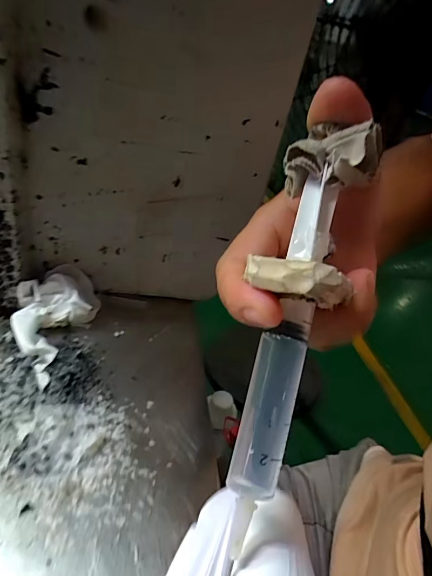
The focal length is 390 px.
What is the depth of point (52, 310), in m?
0.304
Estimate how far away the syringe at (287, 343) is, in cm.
13.3
